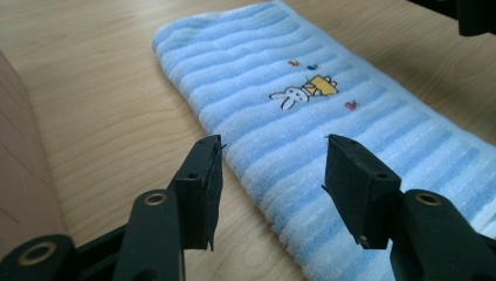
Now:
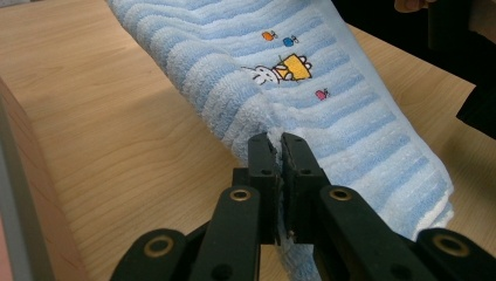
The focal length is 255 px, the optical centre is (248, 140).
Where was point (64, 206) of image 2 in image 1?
[57, 182]
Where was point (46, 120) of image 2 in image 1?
[44, 88]
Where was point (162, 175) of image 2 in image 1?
[171, 149]
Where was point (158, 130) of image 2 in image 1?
[168, 100]
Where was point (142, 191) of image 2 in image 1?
[147, 167]
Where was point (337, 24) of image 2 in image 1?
moved
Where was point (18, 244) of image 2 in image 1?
out of view
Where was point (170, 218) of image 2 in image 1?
hidden
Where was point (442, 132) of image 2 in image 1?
out of view
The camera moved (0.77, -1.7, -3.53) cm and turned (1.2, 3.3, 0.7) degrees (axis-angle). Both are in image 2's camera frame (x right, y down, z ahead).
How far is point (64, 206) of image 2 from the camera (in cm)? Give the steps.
Same point in image 1: (57, 182)
Lens distortion: small
Without the rotation = (57, 182) rotated by (-1.2, -3.3, -0.7) degrees = (33, 192)
Shift in x = 33 - 64 = -31 px
Pixels from centre = 33 - 248 = -215 px
Depth = (focal length * move right - pixels from centre * move ahead) / shift = (255 * 0.77 - (-215) * (-3.53)) / (-31) = (196.35 - 758.95) / (-31) = -562.6 / (-31) = 18.1 cm
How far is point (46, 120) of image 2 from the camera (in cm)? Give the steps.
Same point in image 1: (44, 88)
Lens distortion: small
Without the rotation = (44, 88) rotated by (-1.2, -3.3, -0.7) degrees = (19, 94)
Shift in x = 19 - 46 = -27 px
Pixels from centre = 19 - 248 = -229 px
Depth = (focal length * move right - pixels from centre * move ahead) / shift = (255 * 0.77 - (-229) * (-3.53)) / (-27) = (196.35 - 808.37) / (-27) = -612.02 / (-27) = 22.7 cm
